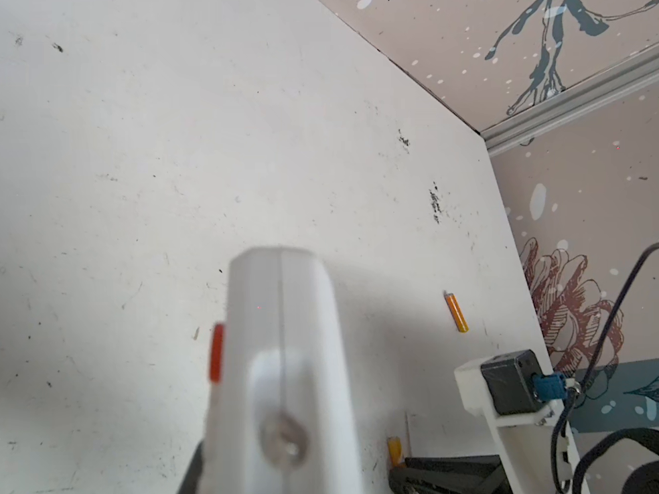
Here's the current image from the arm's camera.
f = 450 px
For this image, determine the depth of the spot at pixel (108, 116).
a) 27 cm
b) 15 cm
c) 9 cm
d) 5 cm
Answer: a
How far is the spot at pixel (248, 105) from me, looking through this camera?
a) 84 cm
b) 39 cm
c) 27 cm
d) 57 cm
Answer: b
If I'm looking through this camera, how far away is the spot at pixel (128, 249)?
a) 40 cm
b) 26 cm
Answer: b
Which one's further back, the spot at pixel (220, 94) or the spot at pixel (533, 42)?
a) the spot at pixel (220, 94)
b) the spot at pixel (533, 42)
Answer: b
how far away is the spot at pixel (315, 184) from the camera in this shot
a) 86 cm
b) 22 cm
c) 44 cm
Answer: c
